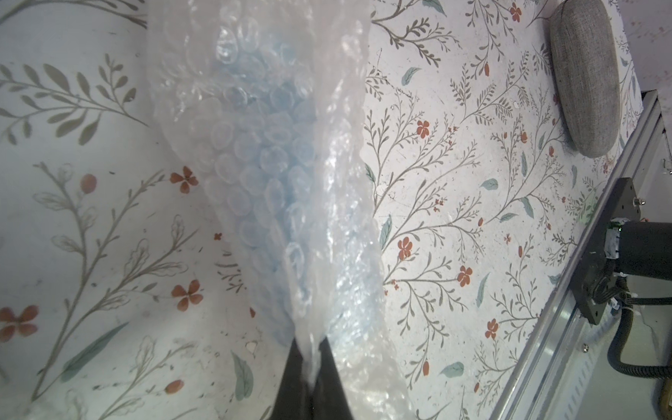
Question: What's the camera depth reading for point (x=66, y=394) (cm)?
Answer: 9.8 cm

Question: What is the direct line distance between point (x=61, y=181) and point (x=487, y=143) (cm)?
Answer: 30.0 cm

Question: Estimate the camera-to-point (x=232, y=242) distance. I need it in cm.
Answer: 11.3 cm

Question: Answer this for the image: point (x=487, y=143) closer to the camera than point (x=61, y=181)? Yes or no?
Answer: no

